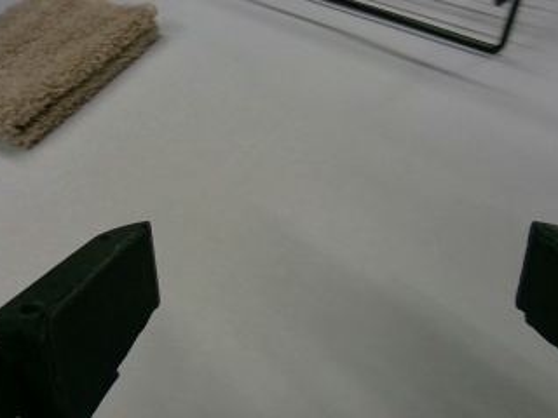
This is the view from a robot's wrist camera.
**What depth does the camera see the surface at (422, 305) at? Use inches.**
I'd estimate 5.2 in.

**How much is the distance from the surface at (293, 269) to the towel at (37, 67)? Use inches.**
Roughly 8.3 in in a straight line.

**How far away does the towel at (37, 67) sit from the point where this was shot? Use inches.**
About 9.4 in from the camera.

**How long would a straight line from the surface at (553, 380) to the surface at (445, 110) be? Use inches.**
Approximately 4.8 in.

